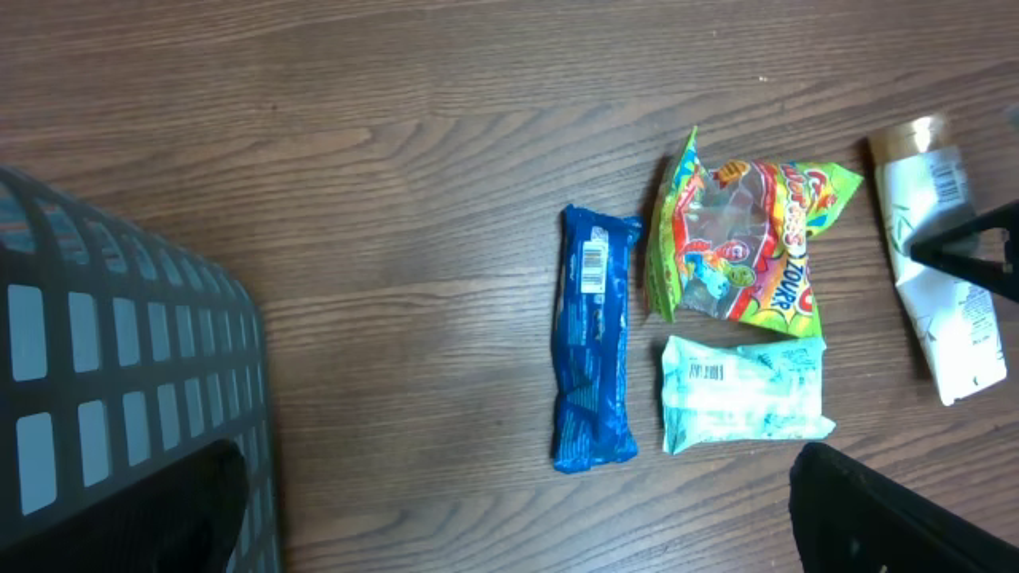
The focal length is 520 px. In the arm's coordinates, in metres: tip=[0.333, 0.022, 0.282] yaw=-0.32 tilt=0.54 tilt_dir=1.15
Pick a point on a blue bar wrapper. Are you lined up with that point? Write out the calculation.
Blue bar wrapper: at (596, 443)
Going straight down, the gripper lands at: (485, 366)
Offset right in the image: about 0.076 m
Offset up in the image: about -0.051 m
Image right, in the arm's axes = (cos(yaw), sin(yaw)) = (cos(-0.32), sin(-0.32)) = (0.949, -0.315)
Image up, in the arm's axes = (-sin(yaw), cos(yaw)) = (0.315, 0.949)
Move = offset right * image right + offset up * image up = 0.076 * (0.949, -0.315) + (-0.051) * (0.315, 0.949) = (0.056, -0.072) m
Target = tip + move = (0.333, 0.022) + (0.056, -0.072) = (0.389, -0.050) m
Length of the move = sqrt(0.056^2 + (-0.072)^2) = 0.091 m
Lined up (within 0.02 m)? 0.091 >= 0.02, so no
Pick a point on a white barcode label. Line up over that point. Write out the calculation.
White barcode label: at (593, 249)
Going straight down, the gripper lands at: (485, 366)
Offset right in the image: about 0.074 m
Offset up in the image: about 0.083 m
Image right, in the arm's axes = (cos(yaw), sin(yaw)) = (cos(-0.32), sin(-0.32)) = (0.949, -0.315)
Image up, in the arm's axes = (-sin(yaw), cos(yaw)) = (0.315, 0.949)
Move = offset right * image right + offset up * image up = 0.074 * (0.949, -0.315) + 0.083 * (0.315, 0.949) = (0.096, 0.055) m
Target = tip + move = (0.333, 0.022) + (0.096, 0.055) = (0.429, 0.077) m
Length of the move = sqrt(0.096^2 + 0.055^2) = 0.111 m
Lined up before the move (within 0.02 m)? 0.111 >= 0.02, so no
